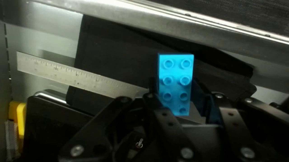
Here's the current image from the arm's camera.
Could you figure out which of pixel (275, 155) and the dark case at pixel (108, 49) is farther away? Answer: dark case at pixel (108, 49)
Figure out whether pixel (106, 144) or pixel (32, 107) is nearer the camera. Answer: pixel (106, 144)
I'm trying to figure out if pixel (269, 145) or pixel (12, 121) is closer to the camera. Which? Answer: pixel (269, 145)
